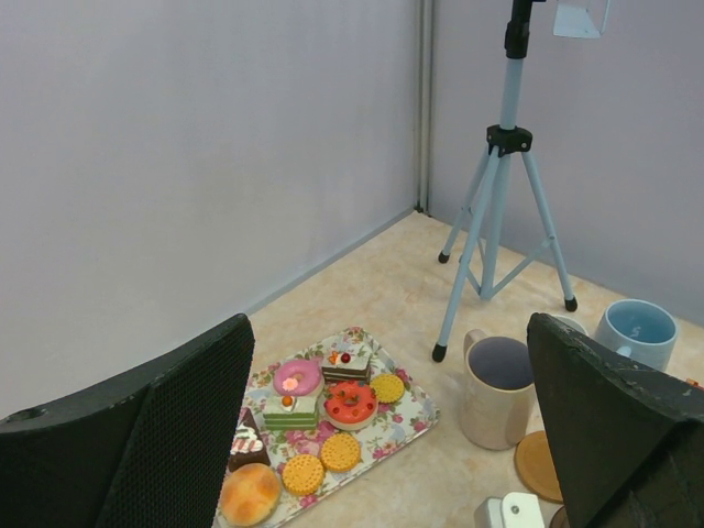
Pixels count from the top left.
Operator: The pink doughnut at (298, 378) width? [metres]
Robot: around 0.065 m
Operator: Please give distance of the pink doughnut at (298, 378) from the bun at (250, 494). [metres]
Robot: around 0.162 m
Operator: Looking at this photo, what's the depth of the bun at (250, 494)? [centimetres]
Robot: around 50.3 cm
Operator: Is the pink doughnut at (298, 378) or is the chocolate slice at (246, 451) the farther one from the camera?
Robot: the pink doughnut
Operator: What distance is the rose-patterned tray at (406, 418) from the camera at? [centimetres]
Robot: around 61.8 cm
